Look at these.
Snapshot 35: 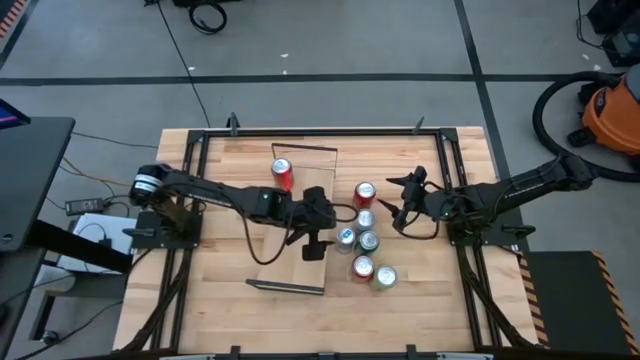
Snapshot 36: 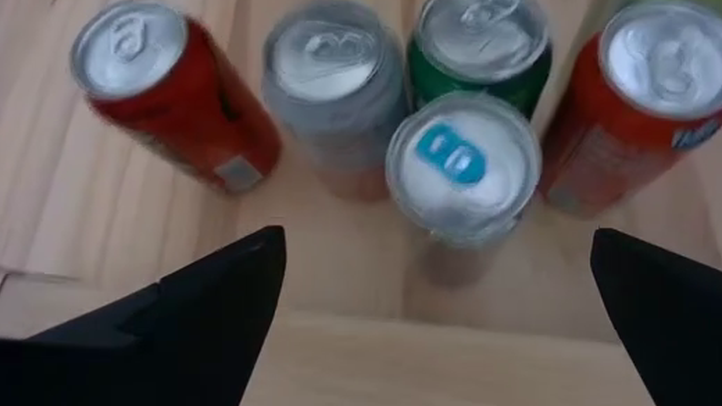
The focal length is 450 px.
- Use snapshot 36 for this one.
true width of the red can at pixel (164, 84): 6.1 centimeters
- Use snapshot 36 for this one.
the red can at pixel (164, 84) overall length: 12.8 centimeters
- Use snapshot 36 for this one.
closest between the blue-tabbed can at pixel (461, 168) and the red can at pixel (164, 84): the blue-tabbed can
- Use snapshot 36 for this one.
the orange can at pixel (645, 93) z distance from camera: 17.3 centimeters
